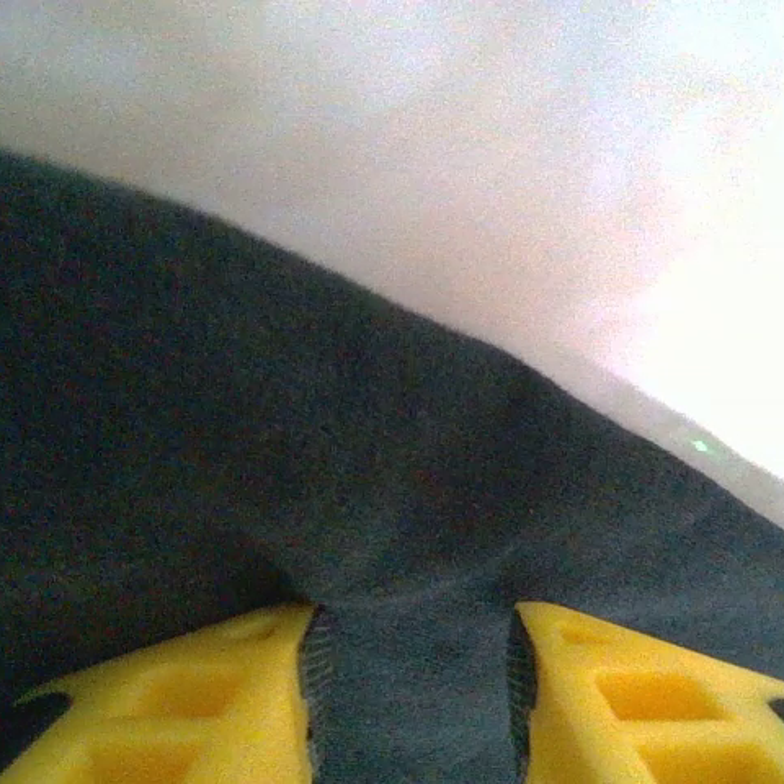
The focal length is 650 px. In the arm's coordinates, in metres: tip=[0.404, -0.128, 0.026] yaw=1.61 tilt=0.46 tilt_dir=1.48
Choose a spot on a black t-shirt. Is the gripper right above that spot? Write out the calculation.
Black t-shirt: at (227, 409)
Where the gripper would land: (405, 610)
Gap right in the image: about -0.020 m
Gap up in the image: about 0.040 m
Image right, in the arm's axes = (cos(yaw), sin(yaw)) = (cos(1.61), sin(1.61)) = (-0.039, 0.999)
Image up, in the arm's axes = (-sin(yaw), cos(yaw)) = (-0.999, -0.039)
Move = gap right * image right + gap up * image up = -0.020 * (-0.039, 0.999) + 0.040 * (-0.999, -0.039) = (-0.039, -0.022) m
Goal = tip + move = (0.404, -0.128) + (-0.039, -0.022) = (0.365, -0.150) m
Distance to move = sqrt((-0.039)^2 + (-0.022)^2) = 0.045 m
Lined up (within 0.02 m)? 0.045 >= 0.02, so no
